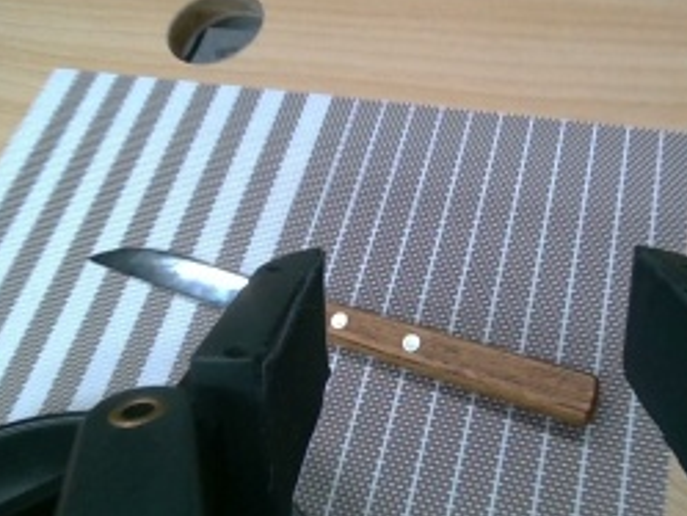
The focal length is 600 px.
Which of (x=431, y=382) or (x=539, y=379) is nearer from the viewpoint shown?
(x=539, y=379)

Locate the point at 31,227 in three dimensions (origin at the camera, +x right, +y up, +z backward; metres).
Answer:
(-0.133, 0.013, -0.280)

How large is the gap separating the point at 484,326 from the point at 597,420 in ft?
0.159

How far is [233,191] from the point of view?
10.25 inches

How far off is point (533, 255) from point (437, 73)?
0.319 ft

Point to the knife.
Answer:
[398,346]

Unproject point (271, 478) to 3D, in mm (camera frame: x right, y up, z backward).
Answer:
(-8, -26, -73)

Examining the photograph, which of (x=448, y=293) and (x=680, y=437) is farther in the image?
(x=448, y=293)

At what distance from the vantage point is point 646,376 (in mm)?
89

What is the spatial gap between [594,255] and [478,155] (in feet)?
0.203

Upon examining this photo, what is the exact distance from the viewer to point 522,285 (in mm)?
210

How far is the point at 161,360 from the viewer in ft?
0.772

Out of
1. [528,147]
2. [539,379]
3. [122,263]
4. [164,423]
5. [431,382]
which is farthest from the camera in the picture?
[122,263]

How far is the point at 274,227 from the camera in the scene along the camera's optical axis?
0.810 ft

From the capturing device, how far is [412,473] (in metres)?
0.193

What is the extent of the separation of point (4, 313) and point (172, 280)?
72 millimetres

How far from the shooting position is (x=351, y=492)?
0.196 meters

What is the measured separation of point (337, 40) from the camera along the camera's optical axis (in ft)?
0.928
